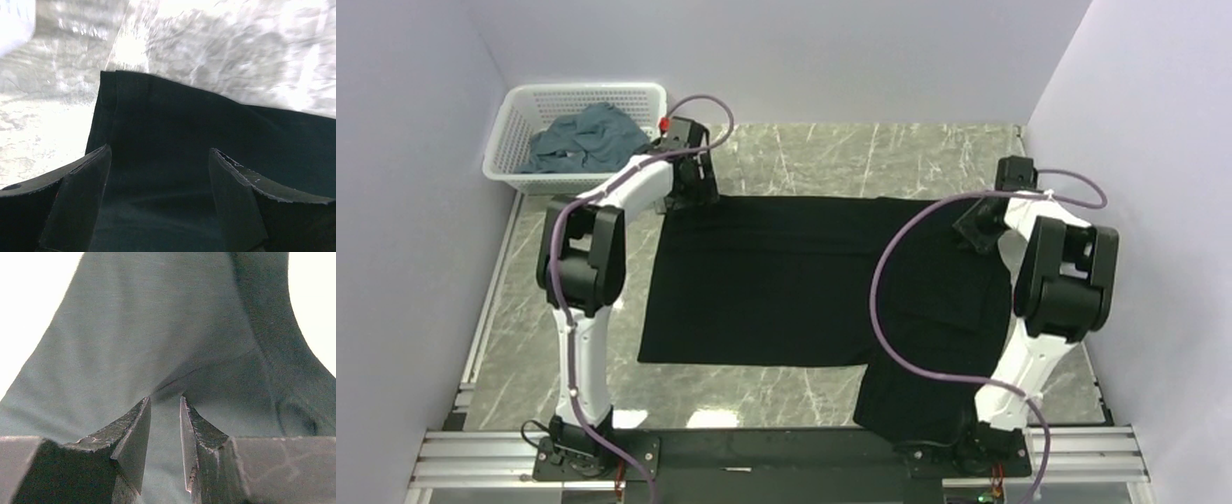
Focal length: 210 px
In the gripper's forward direction, the gap from the tips to the black cloth at x=199, y=126 measures 2.6 cm.
For alignment with the black cloth at x=199, y=126, the direction of travel is right.
